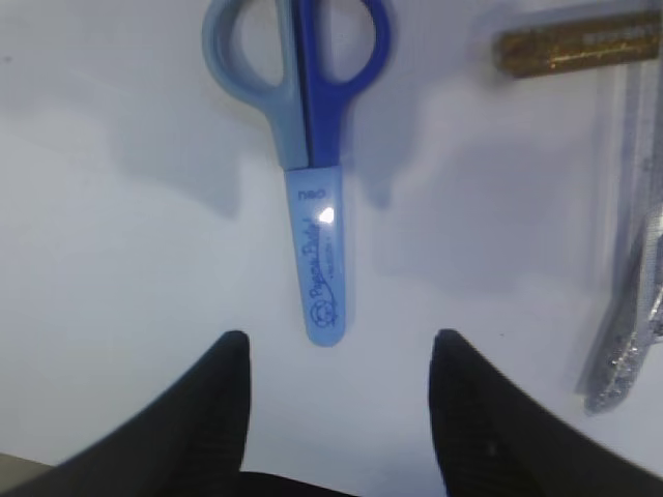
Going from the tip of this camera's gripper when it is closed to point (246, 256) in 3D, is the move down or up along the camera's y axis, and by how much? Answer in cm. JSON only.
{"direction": "up", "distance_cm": 2.3}

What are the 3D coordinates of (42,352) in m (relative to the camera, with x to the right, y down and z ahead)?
(-0.103, 0.043, 0.183)

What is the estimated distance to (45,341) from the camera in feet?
0.59

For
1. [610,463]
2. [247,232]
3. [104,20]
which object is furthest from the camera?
[247,232]

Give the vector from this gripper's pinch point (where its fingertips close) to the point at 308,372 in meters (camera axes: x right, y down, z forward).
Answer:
(-0.011, 0.022, 0.075)

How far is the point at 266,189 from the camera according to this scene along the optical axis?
0.545 feet

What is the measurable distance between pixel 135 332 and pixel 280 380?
5.6 cm

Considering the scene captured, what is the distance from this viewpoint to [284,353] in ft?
0.63

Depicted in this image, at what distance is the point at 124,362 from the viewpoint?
0.614 feet

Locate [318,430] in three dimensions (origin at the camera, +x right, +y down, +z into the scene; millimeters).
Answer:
(-5, 80, 207)

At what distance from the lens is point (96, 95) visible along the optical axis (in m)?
0.15

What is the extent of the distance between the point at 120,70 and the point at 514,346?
0.17 metres

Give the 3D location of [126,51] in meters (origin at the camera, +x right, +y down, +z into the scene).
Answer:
(-0.059, -0.052, 0.147)

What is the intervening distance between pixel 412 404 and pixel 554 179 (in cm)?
10.2

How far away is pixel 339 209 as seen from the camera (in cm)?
16.5

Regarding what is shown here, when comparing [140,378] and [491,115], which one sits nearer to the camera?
[491,115]

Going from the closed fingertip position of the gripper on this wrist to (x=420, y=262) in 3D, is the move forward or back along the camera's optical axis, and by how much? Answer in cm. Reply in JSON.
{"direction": "forward", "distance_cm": 6.1}

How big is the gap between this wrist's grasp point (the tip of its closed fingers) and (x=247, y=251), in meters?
0.07

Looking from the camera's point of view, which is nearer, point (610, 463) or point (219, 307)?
point (610, 463)

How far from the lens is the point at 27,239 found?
0.545ft

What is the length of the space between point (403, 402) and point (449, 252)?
0.07 meters

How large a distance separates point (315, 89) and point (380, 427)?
137mm

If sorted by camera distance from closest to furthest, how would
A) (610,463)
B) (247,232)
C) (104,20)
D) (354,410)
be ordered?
(610,463) → (104,20) → (247,232) → (354,410)

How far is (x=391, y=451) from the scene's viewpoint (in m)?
0.21

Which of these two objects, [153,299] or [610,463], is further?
[153,299]

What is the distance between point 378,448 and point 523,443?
0.498 feet

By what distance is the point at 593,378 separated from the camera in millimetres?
202
